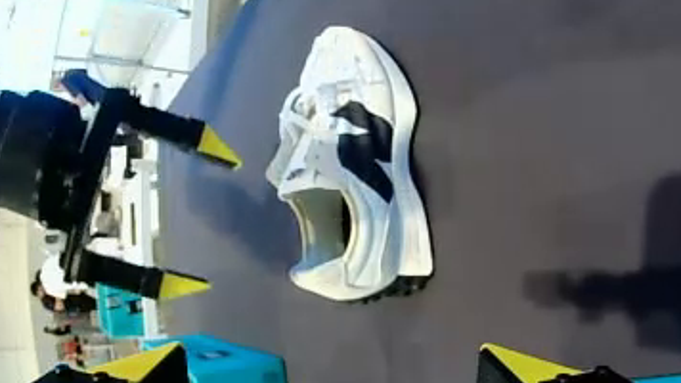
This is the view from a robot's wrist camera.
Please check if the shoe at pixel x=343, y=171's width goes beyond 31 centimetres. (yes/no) No
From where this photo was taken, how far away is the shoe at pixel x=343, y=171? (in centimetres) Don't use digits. Thirty-four centimetres
